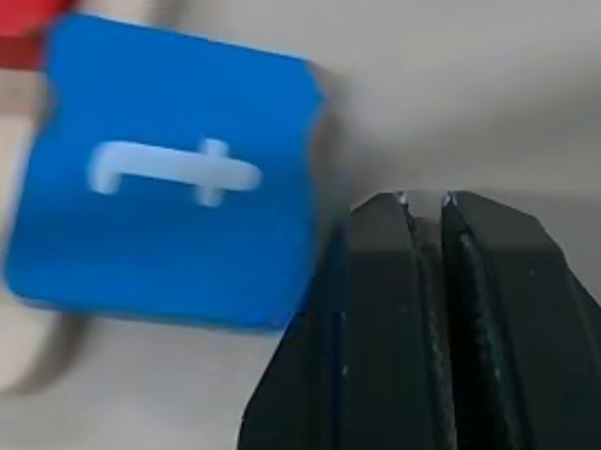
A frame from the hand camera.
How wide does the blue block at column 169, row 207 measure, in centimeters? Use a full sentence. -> The breadth of the blue block at column 169, row 207 is about 3.2 cm.
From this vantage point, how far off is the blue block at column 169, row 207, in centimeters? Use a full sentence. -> The blue block at column 169, row 207 lies at roughly 9.4 cm from the camera.
